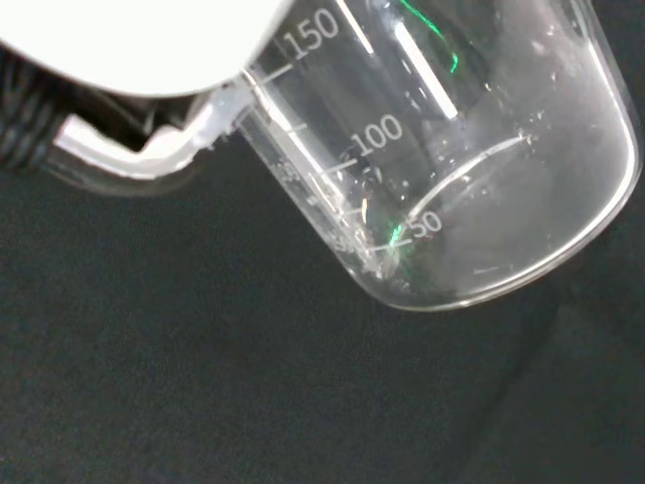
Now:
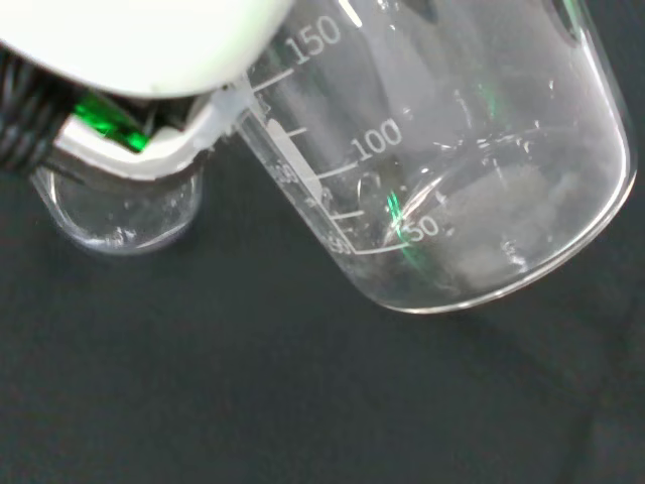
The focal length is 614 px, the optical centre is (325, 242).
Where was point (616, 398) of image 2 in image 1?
[588, 282]
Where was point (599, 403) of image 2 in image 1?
[572, 286]
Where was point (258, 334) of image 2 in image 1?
[270, 191]
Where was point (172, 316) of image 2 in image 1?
hidden
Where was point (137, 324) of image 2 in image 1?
hidden
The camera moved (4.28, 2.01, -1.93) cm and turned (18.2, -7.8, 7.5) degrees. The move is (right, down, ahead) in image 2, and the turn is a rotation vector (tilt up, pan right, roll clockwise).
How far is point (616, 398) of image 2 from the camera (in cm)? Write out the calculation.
Match in image 1: (588, 282)
Lens distortion: small
Corrected for the turn = (588, 282) rotated by (-18.2, 7.8, -7.5) degrees = (734, 453)
Disparity in x = 734 - 616 = 118 px
Pixels from centre = 734 - 325 = 409 px
Depth = (focal length * move right - pixels from centre * move ahead) / disparity = (614 * 4.28 - 409 * (-1.93)) / 118 = (2627.92 - (-789.37)) / 118 = 3417.29 / 118 = 29.0 cm
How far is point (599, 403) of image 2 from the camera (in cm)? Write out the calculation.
Match in image 1: (572, 286)
Lens distortion: small
Corrected for the turn = (572, 286) rotated by (-18.2, 7.8, -7.5) degrees = (716, 459)
Disparity in x = 716 - 599 = 117 px
Pixels from centre = 716 - 325 = 391 px
Depth = (focal length * move right - pixels from centre * move ahead) / disparity = (614 * 4.28 - 391 * (-1.93)) / 117 = (2627.92 - (-754.63)) / 117 = 3382.55 / 117 = 28.9 cm
